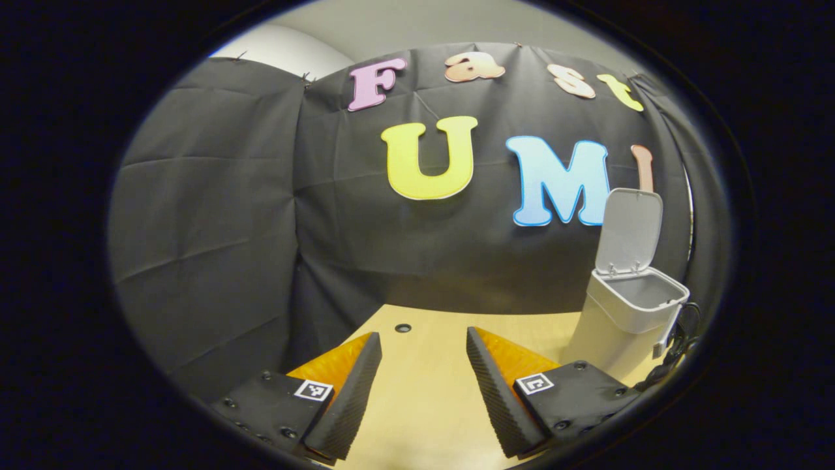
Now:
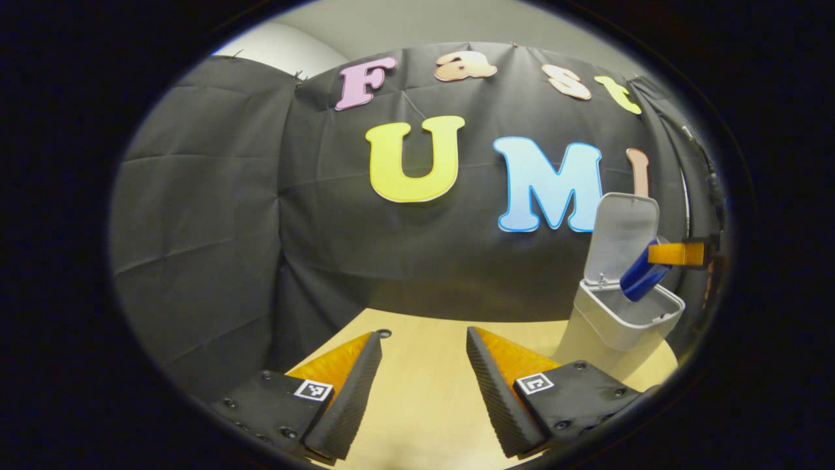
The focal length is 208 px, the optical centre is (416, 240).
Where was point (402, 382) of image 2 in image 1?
[426, 374]
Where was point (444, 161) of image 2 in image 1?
[460, 160]
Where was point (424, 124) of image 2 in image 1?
[438, 124]
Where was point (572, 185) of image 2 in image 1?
[581, 181]
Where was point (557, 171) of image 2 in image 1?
[566, 168]
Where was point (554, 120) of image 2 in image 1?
[561, 119]
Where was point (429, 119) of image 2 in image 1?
[443, 119]
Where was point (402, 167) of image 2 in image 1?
[418, 166]
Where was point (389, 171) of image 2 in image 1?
[406, 170]
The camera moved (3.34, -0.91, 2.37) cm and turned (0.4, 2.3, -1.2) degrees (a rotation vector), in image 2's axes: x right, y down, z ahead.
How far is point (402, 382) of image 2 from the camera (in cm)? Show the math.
In image 1: (426, 374)
Lens distortion: too large to triangulate
Depth by eye ≈ 41.1 cm
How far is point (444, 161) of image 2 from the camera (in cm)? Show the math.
In image 1: (460, 160)
Lens distortion: too large to triangulate
Depth by eye ≈ 60.4 cm
